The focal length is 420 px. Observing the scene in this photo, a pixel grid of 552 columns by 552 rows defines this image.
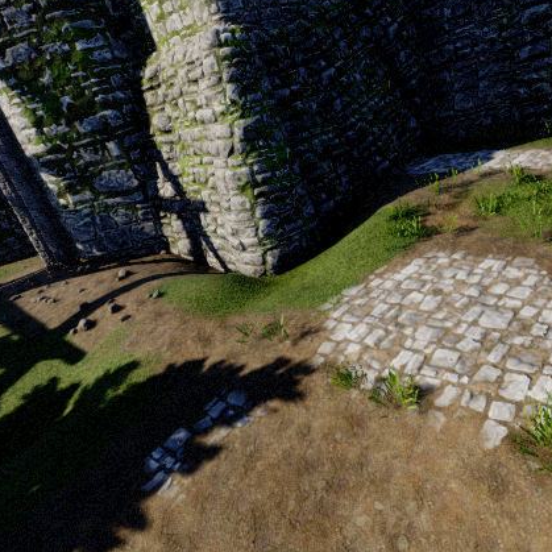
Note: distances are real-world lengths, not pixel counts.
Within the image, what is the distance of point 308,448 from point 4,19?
13683 millimetres

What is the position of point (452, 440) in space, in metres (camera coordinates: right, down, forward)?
(1.97, 1.82, 4.53)

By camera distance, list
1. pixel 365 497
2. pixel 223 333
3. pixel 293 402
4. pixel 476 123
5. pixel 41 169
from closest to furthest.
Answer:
1. pixel 365 497
2. pixel 293 402
3. pixel 223 333
4. pixel 476 123
5. pixel 41 169

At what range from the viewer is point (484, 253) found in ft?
24.4

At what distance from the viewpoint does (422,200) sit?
9.80 m

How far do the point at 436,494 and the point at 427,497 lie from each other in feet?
0.33

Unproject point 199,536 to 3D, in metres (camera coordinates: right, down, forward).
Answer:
(-0.81, 2.90, 4.99)

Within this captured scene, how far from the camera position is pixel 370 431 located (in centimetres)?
521

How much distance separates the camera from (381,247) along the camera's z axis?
29.6 ft

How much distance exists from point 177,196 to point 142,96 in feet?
10.0

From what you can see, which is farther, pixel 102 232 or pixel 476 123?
pixel 102 232

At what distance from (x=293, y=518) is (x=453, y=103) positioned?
13362mm

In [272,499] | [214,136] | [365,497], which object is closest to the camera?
[365,497]

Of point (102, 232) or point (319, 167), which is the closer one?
point (319, 167)

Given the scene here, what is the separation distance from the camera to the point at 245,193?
32.6 feet

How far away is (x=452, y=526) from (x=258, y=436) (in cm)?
267

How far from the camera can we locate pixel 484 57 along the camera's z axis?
40.4 ft

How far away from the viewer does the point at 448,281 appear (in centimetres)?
699

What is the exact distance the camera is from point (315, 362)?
6454mm

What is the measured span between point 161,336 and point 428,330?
5328mm

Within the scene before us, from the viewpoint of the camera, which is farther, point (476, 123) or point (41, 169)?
point (41, 169)

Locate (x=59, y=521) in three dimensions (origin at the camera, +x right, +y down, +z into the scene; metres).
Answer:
(-2.72, 3.14, 5.99)

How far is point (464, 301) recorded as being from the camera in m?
6.36
